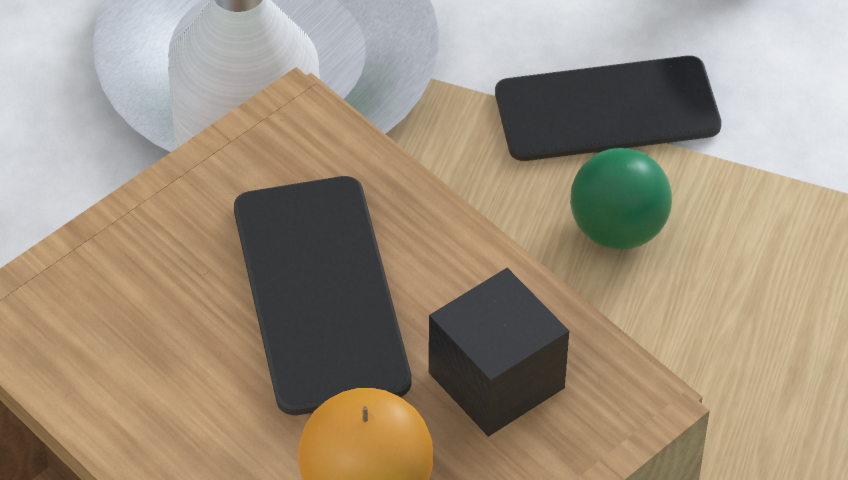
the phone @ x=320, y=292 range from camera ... 5 feet.
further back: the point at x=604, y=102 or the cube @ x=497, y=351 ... The point at x=604, y=102.
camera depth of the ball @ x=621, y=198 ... 6 feet.
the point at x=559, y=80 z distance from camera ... 6 feet.
